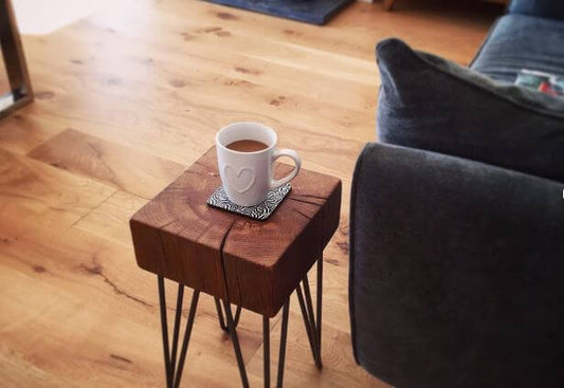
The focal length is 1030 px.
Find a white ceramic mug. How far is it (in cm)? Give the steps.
Pixel: (250, 165)
Endpoints: (243, 122), (257, 203)
Span in the image = √((257 - 243)² + (203 - 122)²) = 82 px
Physical span ≈ 11.4 cm
Depth = focal length · physical span / span in the image = 1030 · 11.4 / 82 = 143.2 cm
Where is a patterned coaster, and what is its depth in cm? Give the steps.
Pixel: (253, 209)
Endpoints: (208, 204), (285, 197)
Span in the image = √((285 - 208)² + (204 - 197)²) = 77 px
Physical span ≈ 10.9 cm
Depth = focal length · physical span / span in the image = 1030 · 10.9 / 77 = 145.8 cm
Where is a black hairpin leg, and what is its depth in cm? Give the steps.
Pixel: (309, 313)
Endpoints: (317, 260), (317, 368)
Span in the image = 368 - 260 = 108 px
Physical span ≈ 17.9 cm
Depth = focal length · physical span / span in the image = 1030 · 17.9 / 108 = 170.7 cm
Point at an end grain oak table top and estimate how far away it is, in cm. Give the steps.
Pixel: (236, 238)
Endpoints: (134, 240), (331, 236)
Span in the image = √((331 - 134)² + (240 - 236)²) = 197 px
Physical span ≈ 27.2 cm
Depth = focal length · physical span / span in the image = 1030 · 27.2 / 197 = 142.2 cm
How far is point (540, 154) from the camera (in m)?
1.281
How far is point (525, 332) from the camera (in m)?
1.316
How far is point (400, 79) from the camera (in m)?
1.310
